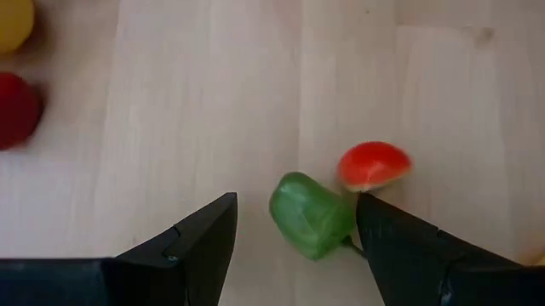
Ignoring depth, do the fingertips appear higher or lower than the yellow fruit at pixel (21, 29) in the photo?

lower

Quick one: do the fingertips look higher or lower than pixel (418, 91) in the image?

lower

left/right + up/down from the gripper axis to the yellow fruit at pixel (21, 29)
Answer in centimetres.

left 12, then up 7

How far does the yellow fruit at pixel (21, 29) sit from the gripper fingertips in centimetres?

14

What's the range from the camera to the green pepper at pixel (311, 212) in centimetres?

10

